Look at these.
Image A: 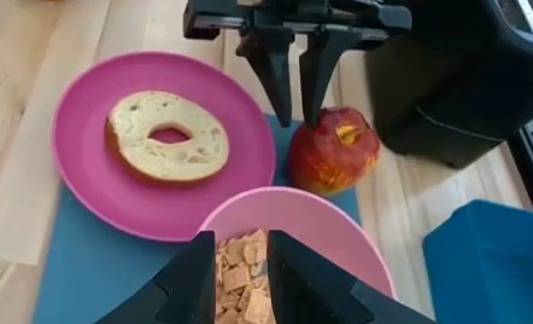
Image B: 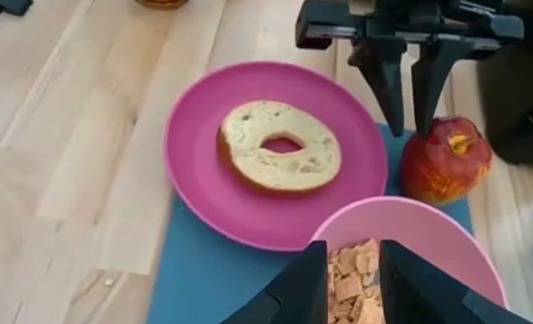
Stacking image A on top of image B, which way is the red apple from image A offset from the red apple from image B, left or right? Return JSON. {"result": "left"}
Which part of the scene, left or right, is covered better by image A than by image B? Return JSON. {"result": "right"}
